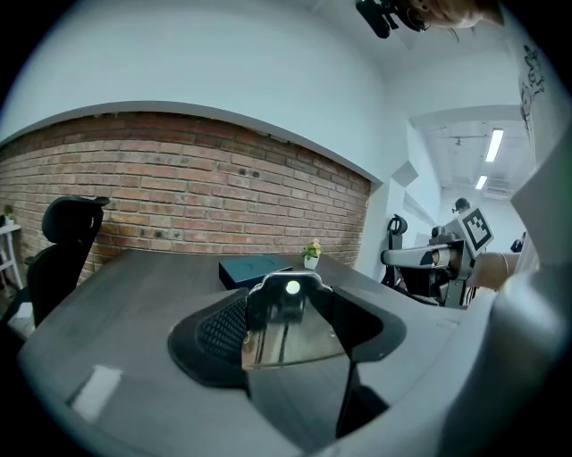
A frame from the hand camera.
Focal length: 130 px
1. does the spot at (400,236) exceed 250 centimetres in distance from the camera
no
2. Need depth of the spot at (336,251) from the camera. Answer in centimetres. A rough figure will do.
About 104 centimetres from the camera.
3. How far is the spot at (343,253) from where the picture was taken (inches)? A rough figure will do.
I'd say 43 inches.
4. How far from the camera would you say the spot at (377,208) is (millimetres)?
1059 millimetres or so.
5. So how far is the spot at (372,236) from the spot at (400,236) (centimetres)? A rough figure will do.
Around 30 centimetres.
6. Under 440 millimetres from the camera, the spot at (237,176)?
no
